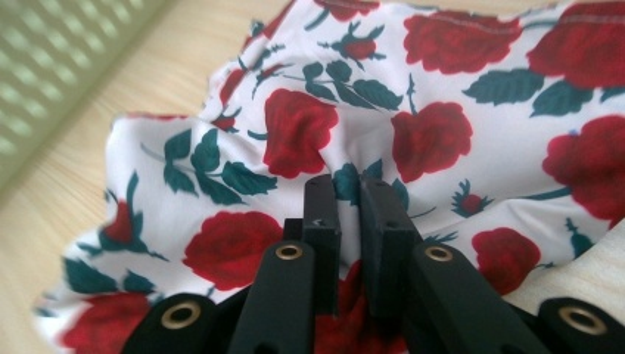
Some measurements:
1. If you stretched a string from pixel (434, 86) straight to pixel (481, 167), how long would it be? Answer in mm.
30 millimeters.
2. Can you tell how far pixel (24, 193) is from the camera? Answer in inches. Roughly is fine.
9 inches.
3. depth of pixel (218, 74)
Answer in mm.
196 millimeters.
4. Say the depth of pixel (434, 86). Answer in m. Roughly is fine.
0.10 meters.
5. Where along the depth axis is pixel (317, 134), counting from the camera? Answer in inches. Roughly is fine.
4 inches.
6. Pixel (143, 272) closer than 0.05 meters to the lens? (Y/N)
N.
